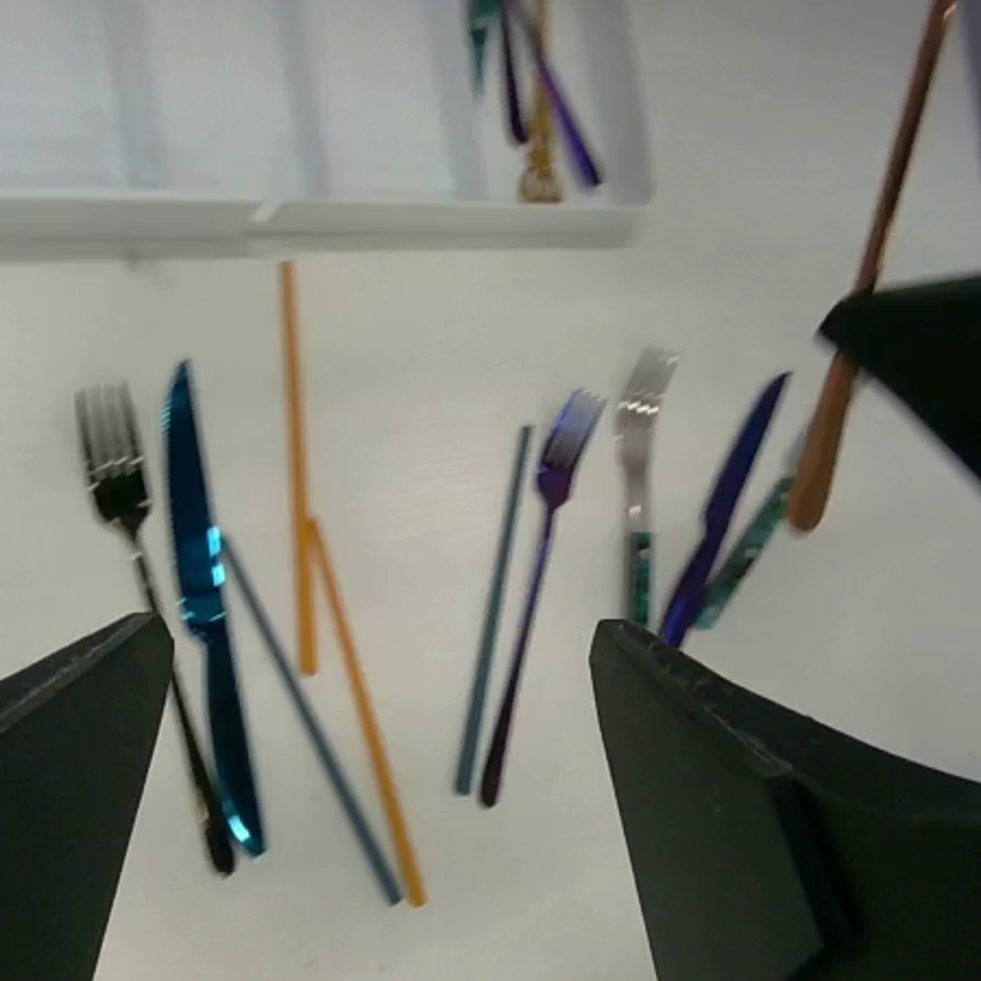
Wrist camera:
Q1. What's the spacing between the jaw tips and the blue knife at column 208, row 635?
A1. Distance is 0.232 m.

